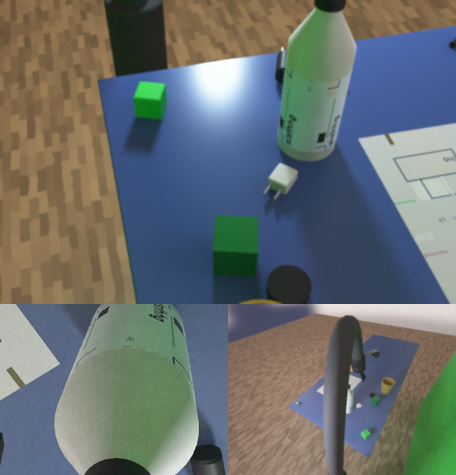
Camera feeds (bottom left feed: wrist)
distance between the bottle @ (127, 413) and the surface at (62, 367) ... 18 centimetres.
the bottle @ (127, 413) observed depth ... 21 centimetres.
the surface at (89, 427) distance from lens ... 21 centimetres.
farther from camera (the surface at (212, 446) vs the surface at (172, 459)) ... The surface at (212, 446).
